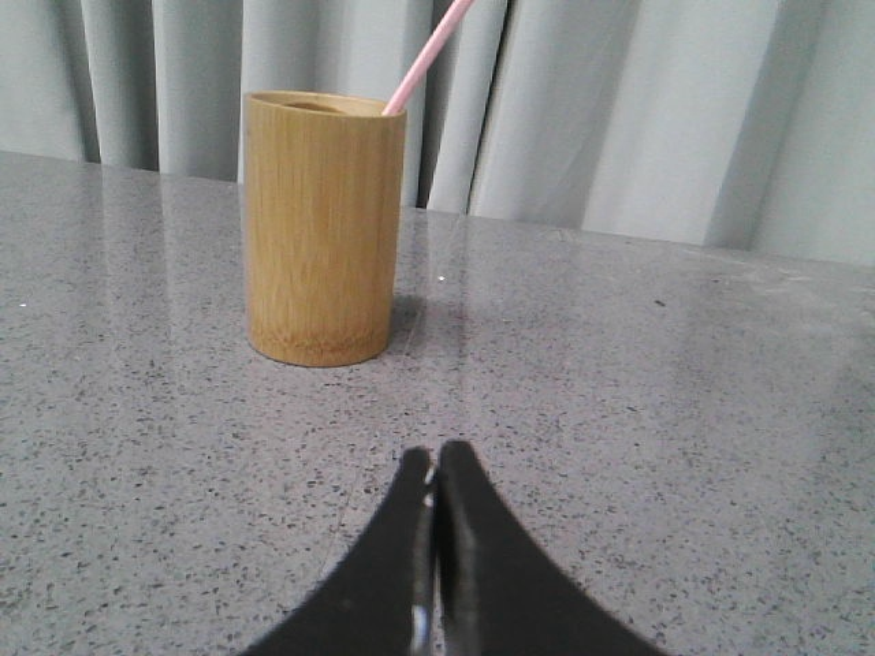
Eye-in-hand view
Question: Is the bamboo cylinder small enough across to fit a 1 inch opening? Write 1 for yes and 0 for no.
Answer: 0

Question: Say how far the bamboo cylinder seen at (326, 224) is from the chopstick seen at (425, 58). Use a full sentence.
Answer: From the bamboo cylinder to the chopstick it is 3.8 inches.

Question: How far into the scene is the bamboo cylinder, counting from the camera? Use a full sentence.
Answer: Measured from the camera, the bamboo cylinder is 12.4 inches away.

